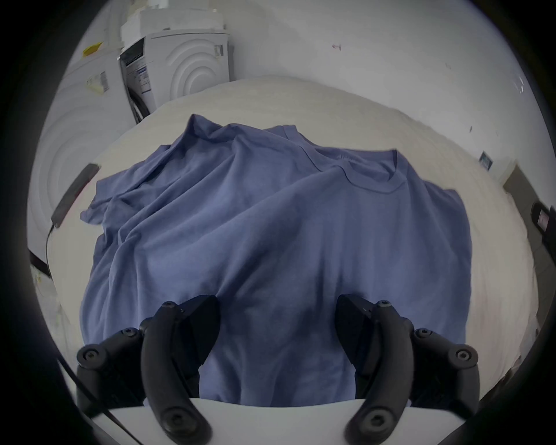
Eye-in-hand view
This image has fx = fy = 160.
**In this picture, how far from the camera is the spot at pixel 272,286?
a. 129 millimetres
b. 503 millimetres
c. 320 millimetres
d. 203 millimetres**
a

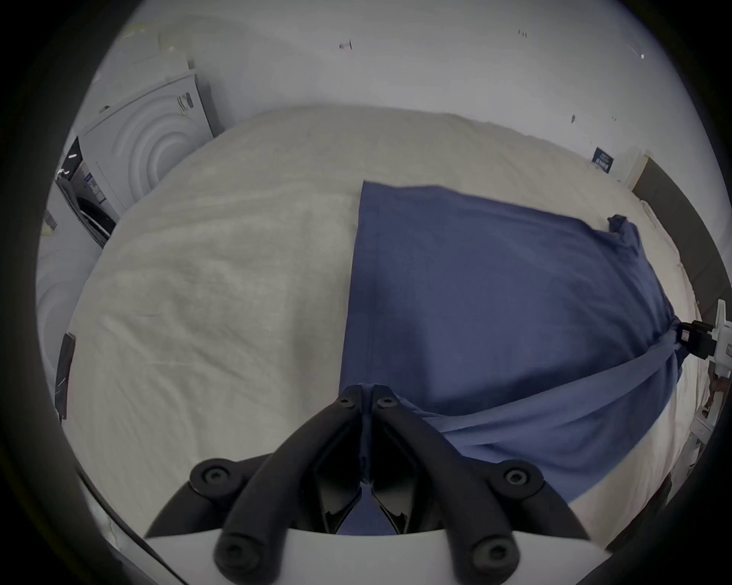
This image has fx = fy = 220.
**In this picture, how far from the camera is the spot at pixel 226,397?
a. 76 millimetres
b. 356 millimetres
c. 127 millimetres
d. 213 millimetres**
c

